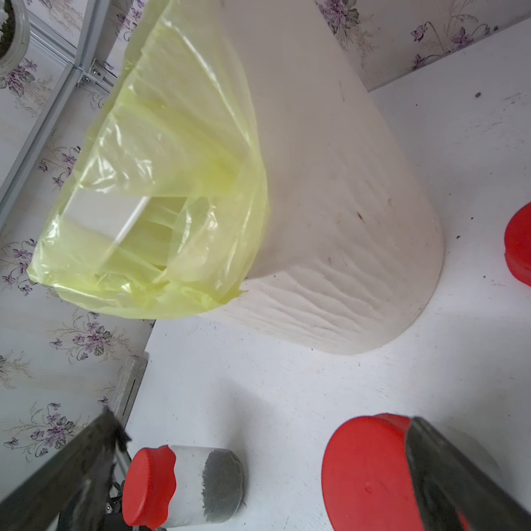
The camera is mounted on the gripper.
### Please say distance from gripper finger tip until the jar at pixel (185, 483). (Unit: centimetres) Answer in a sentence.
The distance separating the jar at pixel (185, 483) from the fingertips is 30 cm.

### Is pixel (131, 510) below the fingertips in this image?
Yes.

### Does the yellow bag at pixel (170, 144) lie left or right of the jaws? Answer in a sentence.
To reach the yellow bag at pixel (170, 144), the hand has to go left.

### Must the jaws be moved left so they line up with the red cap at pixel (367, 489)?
no

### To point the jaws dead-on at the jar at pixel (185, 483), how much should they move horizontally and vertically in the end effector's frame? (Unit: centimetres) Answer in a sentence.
To center the jar at pixel (185, 483) on the tool axis, the gripper moves 8 cm left and 26 cm down.

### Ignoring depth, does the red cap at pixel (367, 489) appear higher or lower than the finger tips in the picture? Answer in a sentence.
In the picture, the red cap at pixel (367, 489) appears lower than the finger tips.

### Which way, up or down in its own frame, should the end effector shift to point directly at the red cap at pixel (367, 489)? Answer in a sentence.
For pointing at the red cap at pixel (367, 489), the required vertical shift in the gripper's own frame is down.

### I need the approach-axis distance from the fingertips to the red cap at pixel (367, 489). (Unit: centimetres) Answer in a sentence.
The remaining forward travel before the fingers are even with the red cap at pixel (367, 489) is 3 cm.

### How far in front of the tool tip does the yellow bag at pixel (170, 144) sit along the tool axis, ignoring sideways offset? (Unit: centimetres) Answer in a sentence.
Along where the gripper points, the separation between its tips and the yellow bag at pixel (170, 144) is 6 cm.

